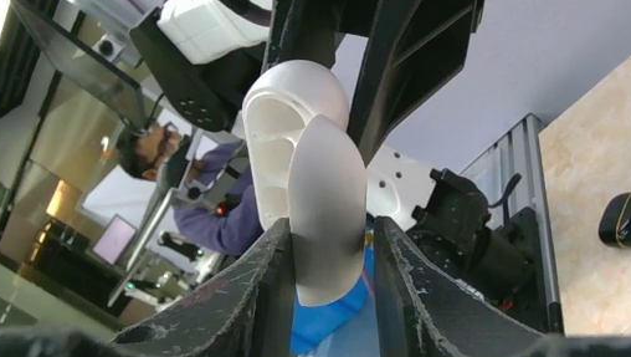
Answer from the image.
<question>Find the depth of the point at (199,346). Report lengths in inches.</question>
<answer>2.7in or so.</answer>
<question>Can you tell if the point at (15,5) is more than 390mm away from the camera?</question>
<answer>yes</answer>
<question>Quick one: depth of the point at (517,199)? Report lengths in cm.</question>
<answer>Looks like 67.0cm.</answer>
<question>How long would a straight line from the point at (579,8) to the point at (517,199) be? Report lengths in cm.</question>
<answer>~26.4cm</answer>
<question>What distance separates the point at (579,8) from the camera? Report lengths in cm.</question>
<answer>Close to 66.9cm.</answer>
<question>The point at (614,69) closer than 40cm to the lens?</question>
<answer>no</answer>
